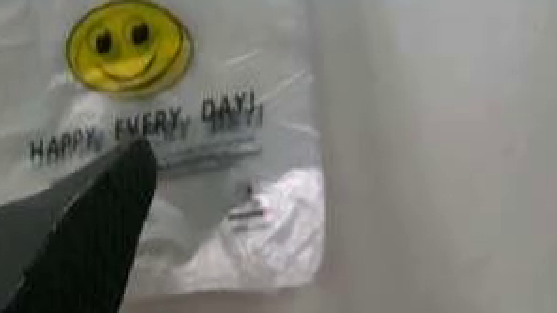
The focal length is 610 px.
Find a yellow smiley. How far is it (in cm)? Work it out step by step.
Location: (130, 48)
Opposite edges: (66, 48), (192, 48)
Size in pixels = 192 - 66 = 126 px
Physical size ~ 11.4 cm
Depth = focal length * physical size / size in pixels = 610 * 11.4 / 126 = 55.2 cm
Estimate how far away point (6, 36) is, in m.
0.536
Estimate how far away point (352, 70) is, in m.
0.593
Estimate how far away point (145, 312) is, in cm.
63.6
